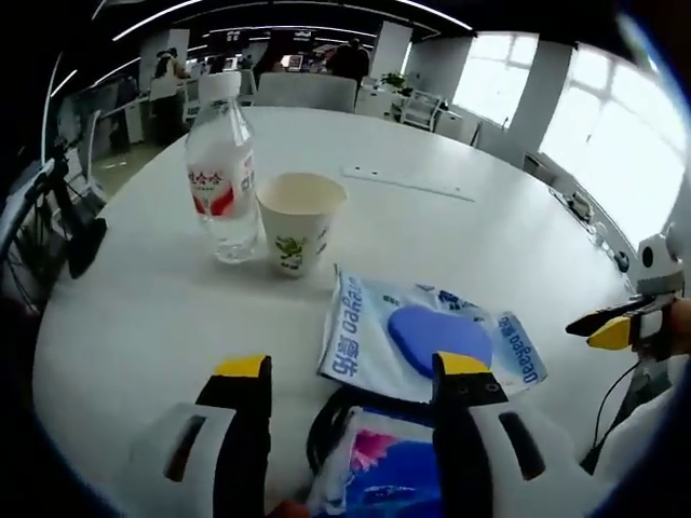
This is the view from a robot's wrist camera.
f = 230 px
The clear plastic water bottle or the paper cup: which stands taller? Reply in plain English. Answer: The clear plastic water bottle is taller.
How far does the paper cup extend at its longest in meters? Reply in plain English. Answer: About 0.089 m.
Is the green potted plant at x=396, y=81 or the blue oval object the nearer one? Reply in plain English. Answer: The blue oval object sits closer.
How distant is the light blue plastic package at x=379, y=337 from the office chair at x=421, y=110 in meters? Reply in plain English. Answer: 3.296 m
